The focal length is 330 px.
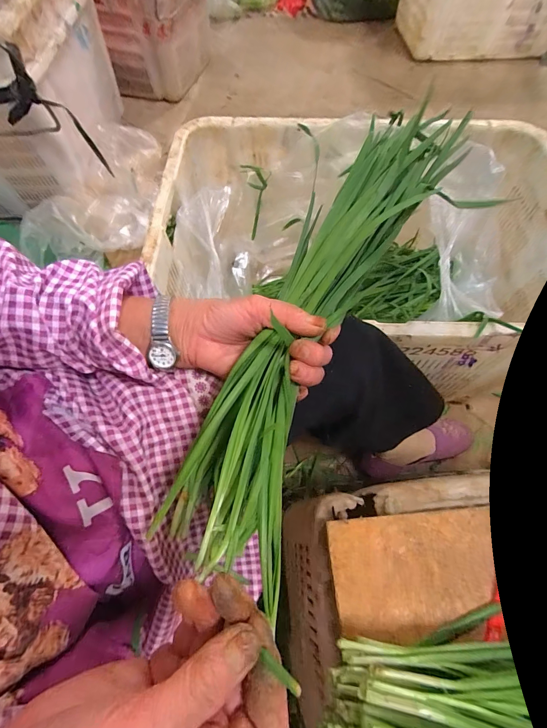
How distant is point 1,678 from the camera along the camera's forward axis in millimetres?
189

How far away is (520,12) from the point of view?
3.545 ft

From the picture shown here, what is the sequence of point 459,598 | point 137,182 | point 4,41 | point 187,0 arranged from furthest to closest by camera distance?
point 187,0
point 137,182
point 4,41
point 459,598

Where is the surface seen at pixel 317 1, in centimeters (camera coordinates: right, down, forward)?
(17.4, -142.5, 131.3)

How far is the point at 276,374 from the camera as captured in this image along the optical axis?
0.819 feet

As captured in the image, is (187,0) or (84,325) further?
(187,0)

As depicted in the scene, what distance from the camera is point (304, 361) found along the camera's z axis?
9.82 inches

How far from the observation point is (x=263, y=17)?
137.0cm

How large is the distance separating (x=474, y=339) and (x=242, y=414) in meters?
0.33

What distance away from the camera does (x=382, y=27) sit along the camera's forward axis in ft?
4.09

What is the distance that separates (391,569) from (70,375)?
315 millimetres

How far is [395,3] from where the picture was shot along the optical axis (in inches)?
45.94

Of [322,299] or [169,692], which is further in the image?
[322,299]

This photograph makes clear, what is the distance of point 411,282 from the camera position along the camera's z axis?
0.63m

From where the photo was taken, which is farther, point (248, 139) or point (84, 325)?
point (248, 139)

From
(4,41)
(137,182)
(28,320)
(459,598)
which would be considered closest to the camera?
(28,320)

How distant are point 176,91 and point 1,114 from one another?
687mm

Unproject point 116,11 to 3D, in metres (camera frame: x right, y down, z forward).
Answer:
(-0.463, -1.041, 0.986)

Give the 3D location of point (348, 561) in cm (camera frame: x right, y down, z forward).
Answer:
(6.5, 17.2, 29.0)

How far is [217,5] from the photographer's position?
1.37 metres

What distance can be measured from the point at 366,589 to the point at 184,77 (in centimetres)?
154.9

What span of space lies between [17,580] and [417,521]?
0.994 ft

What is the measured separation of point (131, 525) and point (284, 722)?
15.7 centimetres
